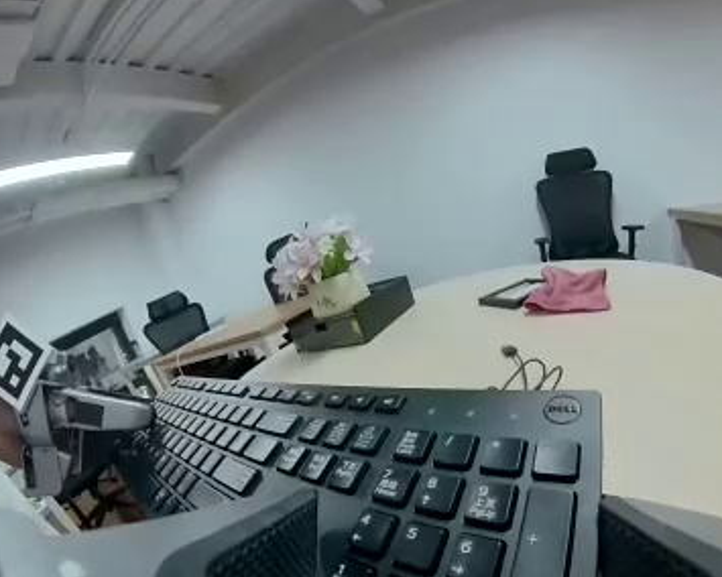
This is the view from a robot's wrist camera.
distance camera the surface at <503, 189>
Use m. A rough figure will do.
~1.95 metres

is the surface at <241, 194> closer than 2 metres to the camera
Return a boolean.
False

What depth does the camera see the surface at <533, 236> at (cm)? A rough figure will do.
~191 centimetres

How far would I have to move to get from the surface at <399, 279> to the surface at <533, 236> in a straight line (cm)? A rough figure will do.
~163 centimetres

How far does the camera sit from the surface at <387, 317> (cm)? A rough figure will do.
~67 centimetres

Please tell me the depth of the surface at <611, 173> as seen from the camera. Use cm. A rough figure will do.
~157 centimetres

